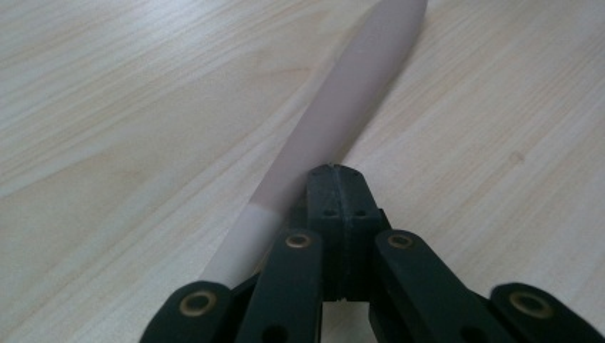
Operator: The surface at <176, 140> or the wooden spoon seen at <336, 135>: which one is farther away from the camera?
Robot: The surface at <176, 140>.
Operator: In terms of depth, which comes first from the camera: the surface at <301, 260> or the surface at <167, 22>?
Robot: The surface at <301, 260>.
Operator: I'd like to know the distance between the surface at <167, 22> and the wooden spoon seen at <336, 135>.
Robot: Approximately 0.107 m.
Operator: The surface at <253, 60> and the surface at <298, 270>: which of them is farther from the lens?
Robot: The surface at <253, 60>.
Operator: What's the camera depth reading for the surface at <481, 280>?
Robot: Approximately 0.106 m.
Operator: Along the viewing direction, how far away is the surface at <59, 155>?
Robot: Approximately 0.119 m.
